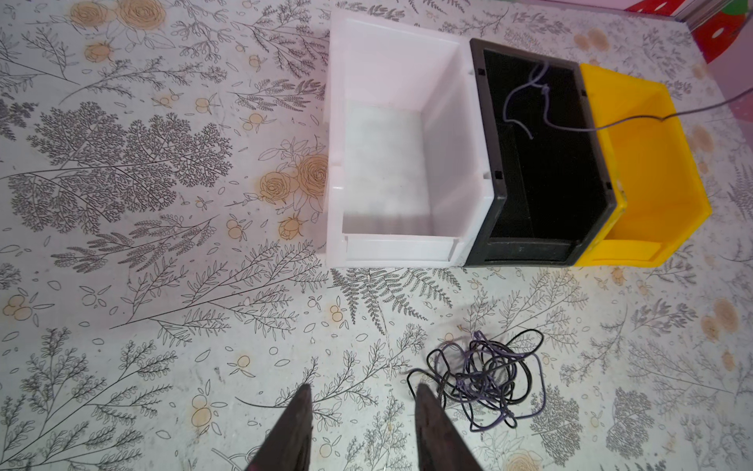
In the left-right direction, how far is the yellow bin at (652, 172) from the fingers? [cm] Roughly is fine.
right by 30

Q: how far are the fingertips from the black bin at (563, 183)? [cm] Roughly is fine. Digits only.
26

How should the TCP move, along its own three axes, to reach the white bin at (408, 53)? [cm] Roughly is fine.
right by 4 / up by 12 / forward by 21

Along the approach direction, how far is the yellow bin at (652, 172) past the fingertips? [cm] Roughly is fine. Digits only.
22

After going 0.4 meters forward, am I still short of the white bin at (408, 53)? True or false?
False.

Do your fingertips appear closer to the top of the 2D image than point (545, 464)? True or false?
True.

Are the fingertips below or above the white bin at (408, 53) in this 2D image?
Below.

